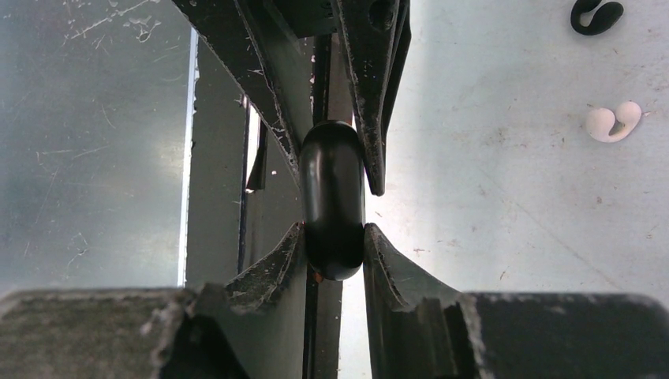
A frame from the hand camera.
Input: What distance lies between the black earbud and the tips of the gripper? Use millimeters. Roughly is fine.
Output: 214 mm
